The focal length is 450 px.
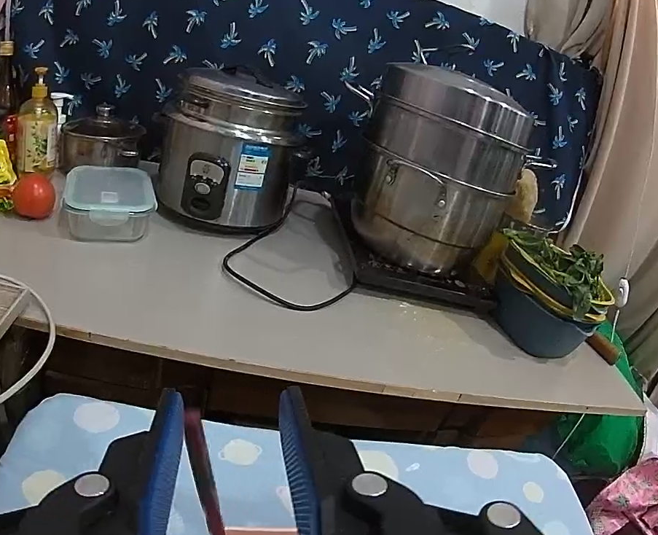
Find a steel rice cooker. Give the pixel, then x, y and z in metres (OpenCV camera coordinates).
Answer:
(229, 159), at (-0.154, -0.172, 0.686)

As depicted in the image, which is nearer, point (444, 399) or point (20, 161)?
point (444, 399)

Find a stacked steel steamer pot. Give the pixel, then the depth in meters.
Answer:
(439, 168), 0.665 meters

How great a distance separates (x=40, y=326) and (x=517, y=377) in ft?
2.216

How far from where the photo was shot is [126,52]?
0.843m

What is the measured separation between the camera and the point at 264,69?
89.7 centimetres

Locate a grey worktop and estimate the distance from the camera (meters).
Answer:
(199,306), 0.563 meters

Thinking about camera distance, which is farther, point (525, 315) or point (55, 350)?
point (525, 315)

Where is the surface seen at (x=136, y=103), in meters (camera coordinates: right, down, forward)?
(-0.426, -0.385, 0.915)

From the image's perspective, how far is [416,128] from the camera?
0.661 metres

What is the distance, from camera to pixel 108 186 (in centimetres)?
65.3

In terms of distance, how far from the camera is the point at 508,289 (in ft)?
2.443

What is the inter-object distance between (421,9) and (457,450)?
86.4 centimetres

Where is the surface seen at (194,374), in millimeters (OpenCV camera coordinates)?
(-164, 134, 529)

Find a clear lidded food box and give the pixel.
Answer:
[108, 203]

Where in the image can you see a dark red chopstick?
(210, 509)

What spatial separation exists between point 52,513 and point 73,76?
1.078 m

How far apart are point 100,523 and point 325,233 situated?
853 mm

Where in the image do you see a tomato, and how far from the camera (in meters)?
(33, 195), 0.602 meters

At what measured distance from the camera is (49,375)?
57.4 cm

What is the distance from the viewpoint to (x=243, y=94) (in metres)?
0.663

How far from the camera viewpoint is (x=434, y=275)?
75.9 centimetres

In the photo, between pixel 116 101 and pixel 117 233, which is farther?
pixel 116 101
